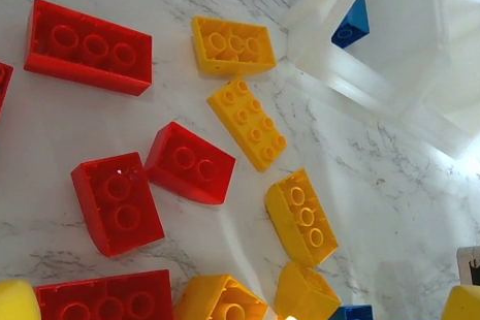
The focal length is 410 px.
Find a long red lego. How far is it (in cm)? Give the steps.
Pixel: (73, 45)
Edge pixels: (28, 33), (151, 62)
Size in the image = √((151 − 28)² + (62 − 33)²) = 126 px
Real size ≈ 6.4 cm
Distance = focal length × real size / size in the image = 410 × 6.4 / 126 = 20.8 cm
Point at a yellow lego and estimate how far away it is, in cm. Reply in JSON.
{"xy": [220, 316], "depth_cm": 20.4}
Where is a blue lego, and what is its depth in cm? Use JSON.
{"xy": [355, 318], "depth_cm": 28.6}
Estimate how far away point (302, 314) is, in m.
0.26
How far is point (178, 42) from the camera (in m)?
0.28
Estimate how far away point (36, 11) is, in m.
0.20
